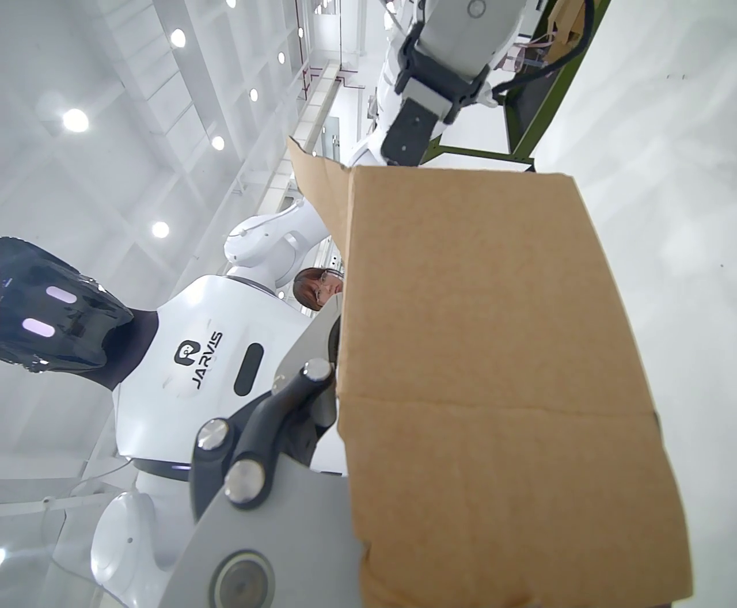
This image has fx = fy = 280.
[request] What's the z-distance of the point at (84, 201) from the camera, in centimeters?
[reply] Roughly 328.3 centimeters.
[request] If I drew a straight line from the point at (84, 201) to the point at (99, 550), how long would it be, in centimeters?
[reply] It's about 458.5 centimeters.
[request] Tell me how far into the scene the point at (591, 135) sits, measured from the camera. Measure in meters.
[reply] 0.352 meters.
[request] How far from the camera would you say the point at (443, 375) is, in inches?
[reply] Close to 2.3 inches.
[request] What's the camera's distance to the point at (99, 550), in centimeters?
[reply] It's roughly 28.8 centimeters from the lens.
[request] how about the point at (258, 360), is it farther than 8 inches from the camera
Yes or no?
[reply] yes
